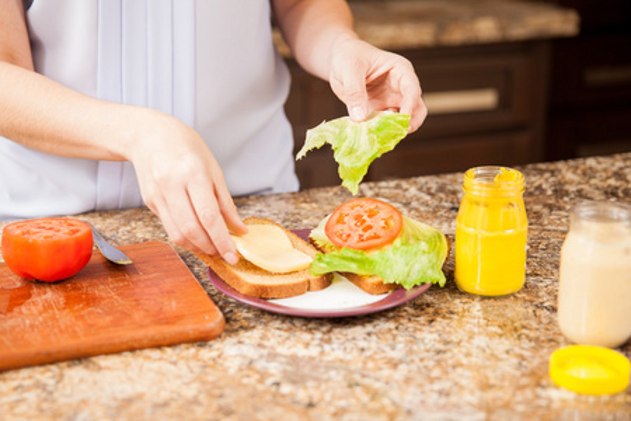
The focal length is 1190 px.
> How far does the camera sit from the glass jar of dressing at [491, 232]? (in millimeters) Leave out the unit.
1082
> Depth of the green lettuce at [389, 258] from the viewer? (in millimeters) Leave out the unit.
1075
> What's the depth to the tomato slice at [363, 223]? (in millimeters) Leave out the unit.
1125
> Checking: how far is the slice of bread at [264, 278] from my camera right now? (in millimeters) Leave out the unit.
1087
> what is distance of pixel [225, 263] to the camera
(in millimeters) Leave out the unit.
1104
> Measure how far the cheese slice at [271, 250] and the green lettuce at [389, 258] are from each other. (in millimeters) Leave out the unit.
125
> Which object lies further away from the lens, pixel [376, 348] or pixel [320, 208]?
pixel [320, 208]
